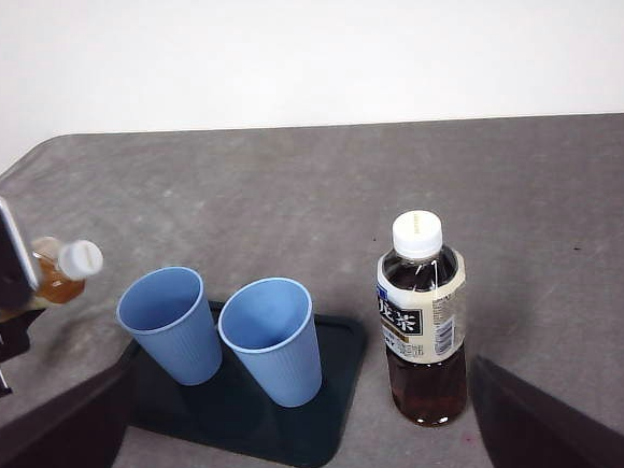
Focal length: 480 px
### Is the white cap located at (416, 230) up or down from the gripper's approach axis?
Down

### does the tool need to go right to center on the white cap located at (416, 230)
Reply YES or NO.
YES

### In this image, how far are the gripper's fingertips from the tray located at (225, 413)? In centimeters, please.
37.7 centimetres

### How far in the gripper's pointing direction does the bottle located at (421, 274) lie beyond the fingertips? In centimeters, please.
18.4 centimetres

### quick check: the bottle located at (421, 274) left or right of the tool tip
Right

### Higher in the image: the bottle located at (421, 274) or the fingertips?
The bottle located at (421, 274)

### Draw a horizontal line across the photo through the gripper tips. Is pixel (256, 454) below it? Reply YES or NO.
YES

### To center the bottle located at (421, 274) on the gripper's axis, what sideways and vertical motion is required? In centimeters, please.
7.6 centimetres right, 5.3 centimetres down

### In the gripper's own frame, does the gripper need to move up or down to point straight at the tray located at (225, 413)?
Down

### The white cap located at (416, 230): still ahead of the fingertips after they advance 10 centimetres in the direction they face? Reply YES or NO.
YES

